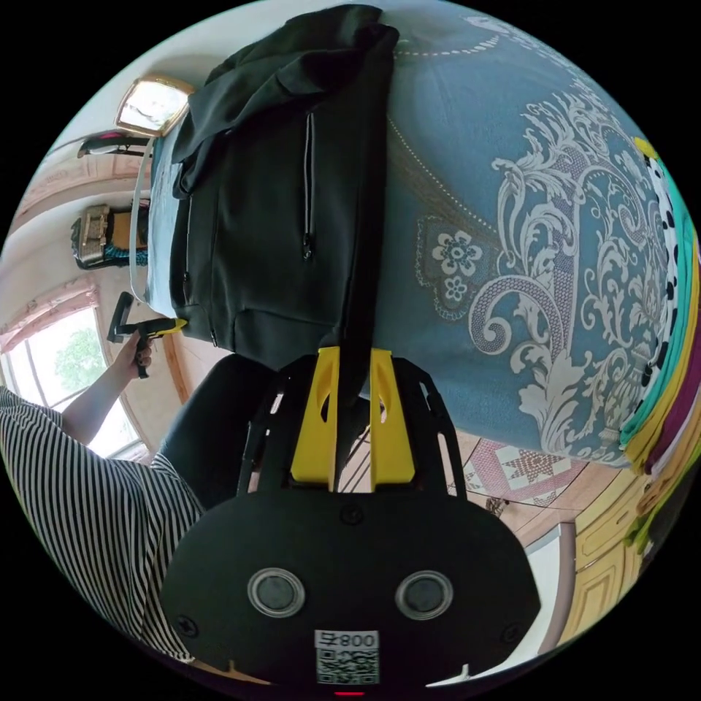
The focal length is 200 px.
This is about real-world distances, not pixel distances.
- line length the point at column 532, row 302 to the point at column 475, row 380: 9.3 centimetres
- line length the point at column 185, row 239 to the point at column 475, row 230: 62.9 centimetres
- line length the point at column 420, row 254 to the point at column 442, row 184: 7.6 centimetres
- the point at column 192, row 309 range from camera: 40.5 centimetres
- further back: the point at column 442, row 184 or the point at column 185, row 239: The point at column 185, row 239
